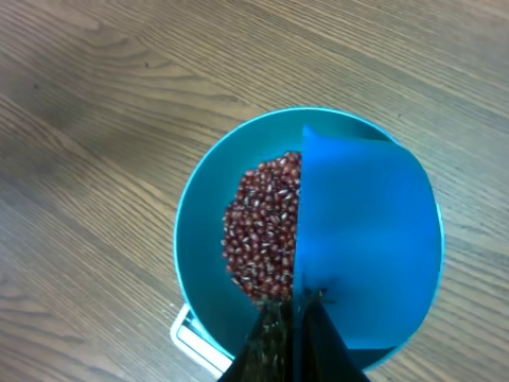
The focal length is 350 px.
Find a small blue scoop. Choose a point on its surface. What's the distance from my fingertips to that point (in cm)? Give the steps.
Where the fingertips would meet: at (302, 315), depth ≈ 9.5 cm
Small blue scoop: at (370, 242), depth ≈ 10.2 cm
Ahead = object depth - fingertip depth = 10.2 - 9.5 = 0.7 cm
Right of the fingertips ≈ 2.0 cm
Down from the fingertips ≈ -1.9 cm
Total distance = √(ahead² + right² + down²) = √(0.7² + 2.0² + (-1.9)²) = 2.8 cm
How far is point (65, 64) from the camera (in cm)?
37.3
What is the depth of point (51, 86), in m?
0.373
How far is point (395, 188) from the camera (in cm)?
10.8
